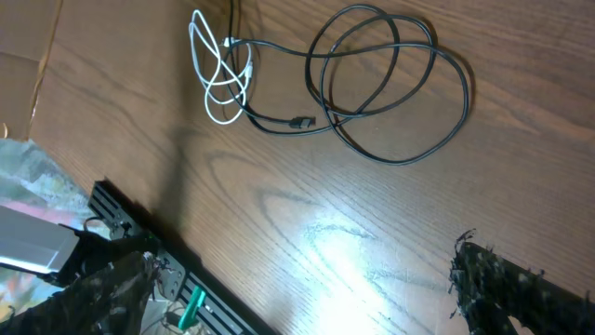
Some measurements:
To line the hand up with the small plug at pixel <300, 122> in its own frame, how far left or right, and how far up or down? 0.6 cm to the right, 4.7 cm down
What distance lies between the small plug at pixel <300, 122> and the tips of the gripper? 33.4 cm
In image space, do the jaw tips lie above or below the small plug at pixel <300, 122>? below
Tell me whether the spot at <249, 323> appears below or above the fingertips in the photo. below
